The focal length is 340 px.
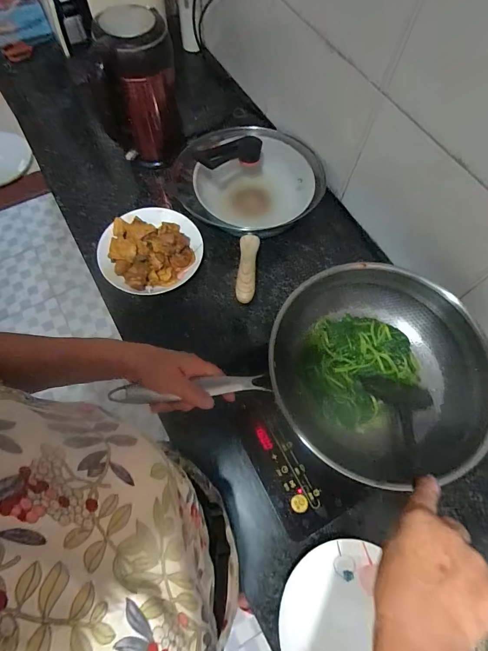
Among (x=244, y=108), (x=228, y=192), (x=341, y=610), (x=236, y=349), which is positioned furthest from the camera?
(x=244, y=108)

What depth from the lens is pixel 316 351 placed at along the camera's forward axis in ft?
1.838

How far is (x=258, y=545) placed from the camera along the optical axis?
0.513 meters

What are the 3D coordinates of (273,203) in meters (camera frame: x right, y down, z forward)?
(0.069, -0.284, 0.799)

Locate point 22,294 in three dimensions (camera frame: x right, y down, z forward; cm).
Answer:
(-109.8, -15.4, 169.8)

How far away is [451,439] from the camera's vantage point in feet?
1.688

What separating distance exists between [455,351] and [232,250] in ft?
1.503

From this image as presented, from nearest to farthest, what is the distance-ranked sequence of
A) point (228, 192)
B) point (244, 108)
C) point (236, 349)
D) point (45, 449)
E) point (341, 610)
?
point (45, 449), point (341, 610), point (236, 349), point (228, 192), point (244, 108)

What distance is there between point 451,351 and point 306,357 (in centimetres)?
22.8

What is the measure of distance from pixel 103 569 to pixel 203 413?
0.341m

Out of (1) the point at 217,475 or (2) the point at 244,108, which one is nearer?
(1) the point at 217,475

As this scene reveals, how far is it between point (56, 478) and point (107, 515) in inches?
1.79

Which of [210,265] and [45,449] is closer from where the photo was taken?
[45,449]

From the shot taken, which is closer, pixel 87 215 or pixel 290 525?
pixel 290 525

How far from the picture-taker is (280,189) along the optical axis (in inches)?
31.36

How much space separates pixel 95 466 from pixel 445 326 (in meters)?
0.526

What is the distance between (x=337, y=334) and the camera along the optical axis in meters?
0.577

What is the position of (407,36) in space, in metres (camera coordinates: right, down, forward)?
(0.248, -0.439, 0.520)

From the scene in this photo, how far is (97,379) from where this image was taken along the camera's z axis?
432 millimetres

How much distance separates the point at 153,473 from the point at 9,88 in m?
1.573

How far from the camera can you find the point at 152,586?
25.2 centimetres

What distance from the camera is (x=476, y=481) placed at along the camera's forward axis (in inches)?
23.29

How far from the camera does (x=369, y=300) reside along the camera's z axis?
588mm
